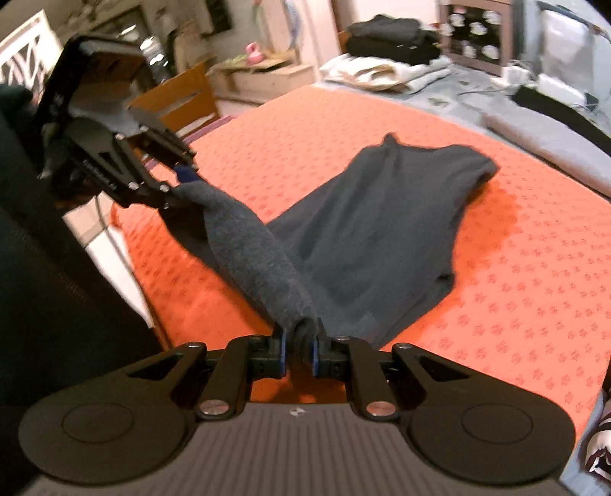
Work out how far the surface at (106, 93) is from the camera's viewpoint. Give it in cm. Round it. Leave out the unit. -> 18
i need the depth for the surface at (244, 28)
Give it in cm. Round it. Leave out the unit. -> 272
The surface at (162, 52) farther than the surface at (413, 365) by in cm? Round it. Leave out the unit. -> 343
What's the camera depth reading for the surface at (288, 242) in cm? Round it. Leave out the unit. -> 29
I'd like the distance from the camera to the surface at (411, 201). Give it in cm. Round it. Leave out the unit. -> 28
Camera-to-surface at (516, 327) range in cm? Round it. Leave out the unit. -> 20
